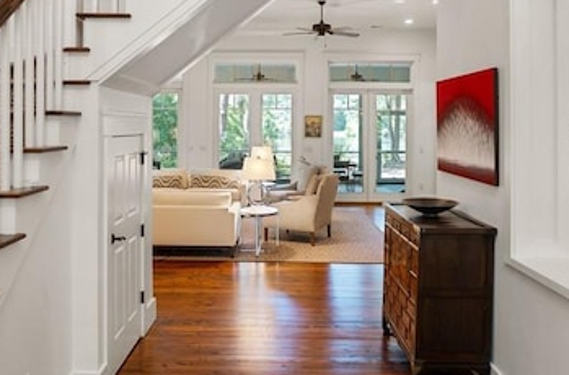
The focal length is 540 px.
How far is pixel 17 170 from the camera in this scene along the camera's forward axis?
7.41 ft

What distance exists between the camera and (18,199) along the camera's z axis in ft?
7.21

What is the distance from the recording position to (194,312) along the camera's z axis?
440 cm

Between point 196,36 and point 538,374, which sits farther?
point 196,36

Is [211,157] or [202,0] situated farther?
[211,157]

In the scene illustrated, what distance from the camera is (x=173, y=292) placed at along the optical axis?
4.89 metres

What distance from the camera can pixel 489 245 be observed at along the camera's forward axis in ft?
10.1

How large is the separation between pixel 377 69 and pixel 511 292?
8261 mm

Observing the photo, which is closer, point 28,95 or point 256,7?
point 28,95

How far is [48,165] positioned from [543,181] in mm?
2456

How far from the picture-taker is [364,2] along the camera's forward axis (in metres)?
7.92

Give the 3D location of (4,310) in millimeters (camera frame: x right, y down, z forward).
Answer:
(-1135, 491, 2200)

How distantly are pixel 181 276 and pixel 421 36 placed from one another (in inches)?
287

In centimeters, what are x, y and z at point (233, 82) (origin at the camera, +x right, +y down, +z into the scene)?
(-99, -206, 1031)

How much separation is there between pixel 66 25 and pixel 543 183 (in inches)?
102

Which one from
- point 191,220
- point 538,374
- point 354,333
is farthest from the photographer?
point 191,220

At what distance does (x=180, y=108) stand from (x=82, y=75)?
755 centimetres

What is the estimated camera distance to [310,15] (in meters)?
8.90

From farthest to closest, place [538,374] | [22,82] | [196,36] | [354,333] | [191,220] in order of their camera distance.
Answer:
[191,220] → [354,333] → [196,36] → [538,374] → [22,82]

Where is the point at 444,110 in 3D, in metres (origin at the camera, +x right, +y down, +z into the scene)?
(1.15, -0.57, 3.91)

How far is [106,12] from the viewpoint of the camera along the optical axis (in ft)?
9.73

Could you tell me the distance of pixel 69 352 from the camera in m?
2.97

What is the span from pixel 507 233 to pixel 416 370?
0.93 meters
